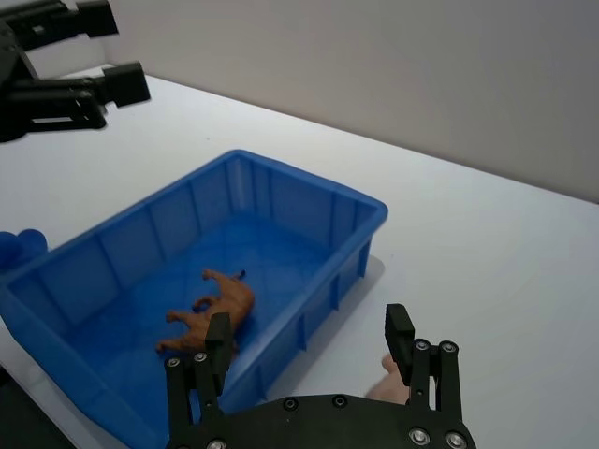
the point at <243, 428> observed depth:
10 centimetres
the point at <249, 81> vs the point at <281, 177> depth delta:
28 centimetres
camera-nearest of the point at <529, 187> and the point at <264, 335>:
the point at <264, 335>
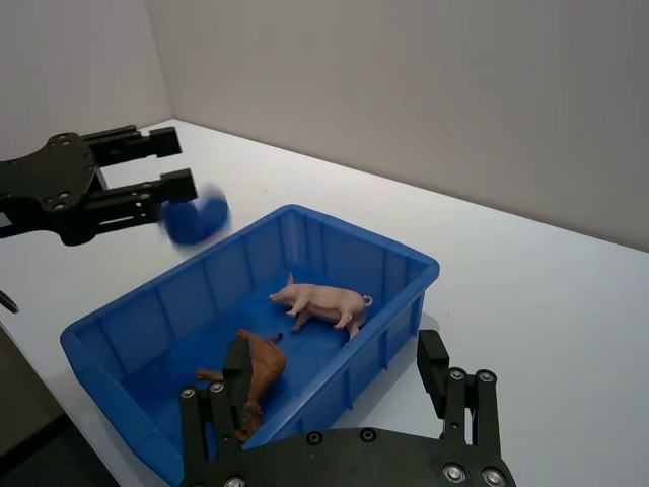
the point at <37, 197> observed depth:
21 centimetres
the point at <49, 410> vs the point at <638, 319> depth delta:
58 centimetres
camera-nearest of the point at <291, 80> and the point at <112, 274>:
the point at <112, 274>
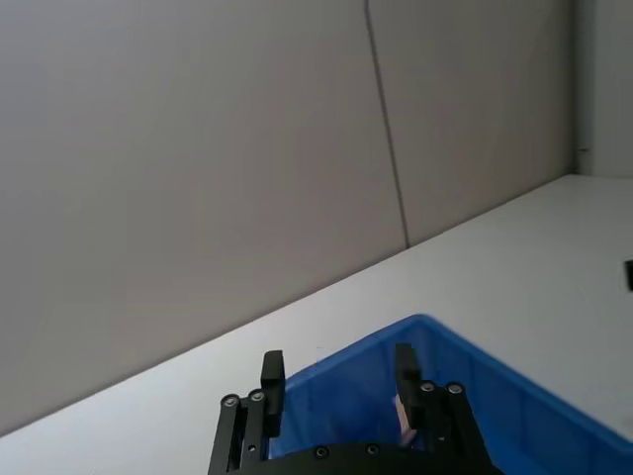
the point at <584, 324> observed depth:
40 centimetres
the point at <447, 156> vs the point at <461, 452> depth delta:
52 centimetres
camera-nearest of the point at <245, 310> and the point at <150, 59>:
the point at <150, 59>
